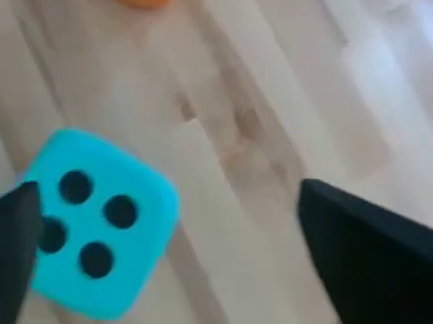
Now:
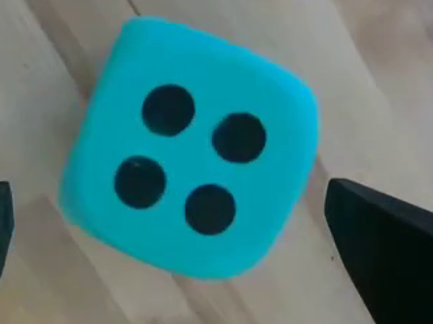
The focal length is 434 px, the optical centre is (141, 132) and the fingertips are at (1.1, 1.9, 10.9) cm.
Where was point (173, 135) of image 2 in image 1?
[76, 204]
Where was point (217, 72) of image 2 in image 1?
[111, 166]
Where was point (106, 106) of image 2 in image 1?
[33, 179]
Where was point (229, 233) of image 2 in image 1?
[109, 278]
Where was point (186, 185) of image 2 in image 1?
[81, 240]
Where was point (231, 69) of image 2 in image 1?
[120, 165]
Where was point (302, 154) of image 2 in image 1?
[162, 226]
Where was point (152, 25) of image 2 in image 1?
[75, 133]
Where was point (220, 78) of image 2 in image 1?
[111, 170]
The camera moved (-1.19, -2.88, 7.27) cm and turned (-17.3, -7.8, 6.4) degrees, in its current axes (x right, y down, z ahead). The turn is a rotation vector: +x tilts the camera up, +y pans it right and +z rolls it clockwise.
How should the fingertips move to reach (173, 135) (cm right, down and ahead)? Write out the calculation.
Match in image 1: (76, 204)
Lens distortion: small
With the camera's turn undone = (76, 204) rotated by (17.3, 7.8, -6.4) degrees = (137, 75)
Parallax in y = 75 - 135 = -60 px
Pixels from centre = 75 - 132 = -57 px
Depth = (focal length · move down - pixels from centre · move ahead) / parallax = (434 · (-2.88) - (-57) · 7.27) / (-60) = (-1249.92 - (-414.39)) / (-60) = -835.53 / (-60) = 13.9 cm
Right of the camera = (x - centre x) · depth / focal length = (173 - 141) · 13.9 / 434 = 1.0 cm
Down from the camera = (y - centre y) · depth / focal length = (135 - 132) · 13.9 / 434 = 0.1 cm
Offset = (right, down, depth) - fingertips = (1.0, 0.1, 13.9) - (1.1, 1.9, 10.9) = (-0.1, -1.8, 3.0) cm
Is that point where the fingertips would close? no
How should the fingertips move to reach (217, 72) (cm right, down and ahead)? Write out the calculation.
Match in image 1: (111, 166)
Lens distortion: small
With the camera's turn undone = (111, 166) rotated by (17.3, 7.8, -6.4) degrees = (167, 33)
Parallax in x = 167 - 217 = -50 px
Pixels from centre = 167 - 141 = 26 px
Depth = (focal length · move right - pixels from centre · move ahead) / parallax = (434 · (-1.19) - 26 · 7.27) / (-50) = (-516.46 - 189.02) / (-50) = -705.48 / (-50) = 14.1 cm
Right of the camera = (x - centre x) · depth / focal length = (217 - 141) · 14.1 / 434 = 2.5 cm
Down from the camera = (y - centre y) · depth / focal length = (72 - 132) · 14.1 / 434 = -1.9 cm
Offset = (right, down, depth) - fingertips = (2.5, -1.9, 14.1) - (1.1, 1.9, 10.9) = (1.4, -3.8, 3.2) cm
Is that point where the fingertips would close? no
